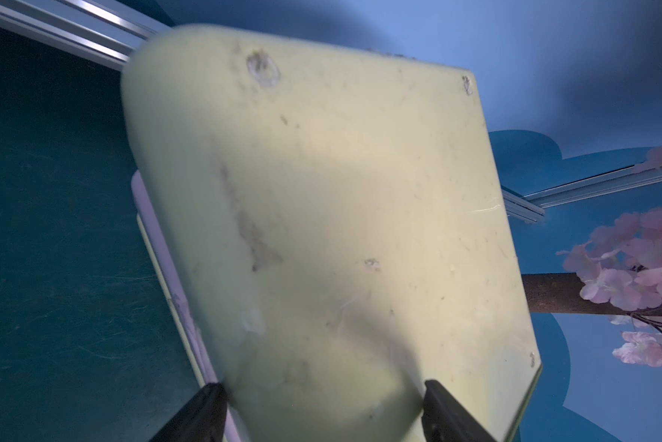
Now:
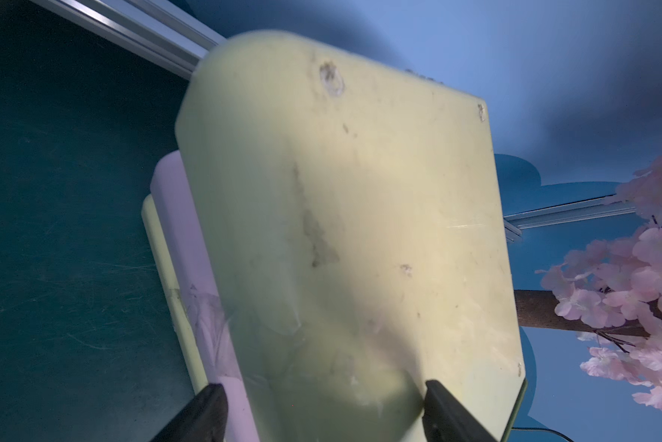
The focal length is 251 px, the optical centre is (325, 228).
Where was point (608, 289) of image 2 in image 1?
[641, 267]
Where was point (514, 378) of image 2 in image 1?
[525, 369]
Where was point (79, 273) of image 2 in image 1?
[85, 287]
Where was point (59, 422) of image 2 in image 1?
[76, 429]
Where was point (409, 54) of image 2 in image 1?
[396, 35]
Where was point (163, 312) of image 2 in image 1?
[168, 320]
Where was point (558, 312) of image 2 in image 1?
[583, 295]
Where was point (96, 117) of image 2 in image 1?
[89, 137]
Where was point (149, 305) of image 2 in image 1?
[154, 314]
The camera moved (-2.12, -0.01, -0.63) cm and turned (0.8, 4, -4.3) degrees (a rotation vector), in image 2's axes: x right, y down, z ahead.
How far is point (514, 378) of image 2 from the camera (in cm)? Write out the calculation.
In image 1: (525, 369)
Lens distortion: small, but non-square pixels can throw off triangulation
Estimated depth: about 17.0 cm
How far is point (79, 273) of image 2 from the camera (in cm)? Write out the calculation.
In image 1: (85, 287)
Lens distortion: small
With the camera's turn undone = (85, 287) rotated by (-0.8, -4, 4.3) degrees = (44, 275)
Shift in x = 44 - 79 = -35 px
Pixels from centre = 44 - 325 = -281 px
Depth = (focal length * move right - pixels from centre * move ahead) / shift = (251 * (-2.12) - (-281) * (-0.63)) / (-35) = (-532.12 - 177.03) / (-35) = -709.15 / (-35) = 20.3 cm
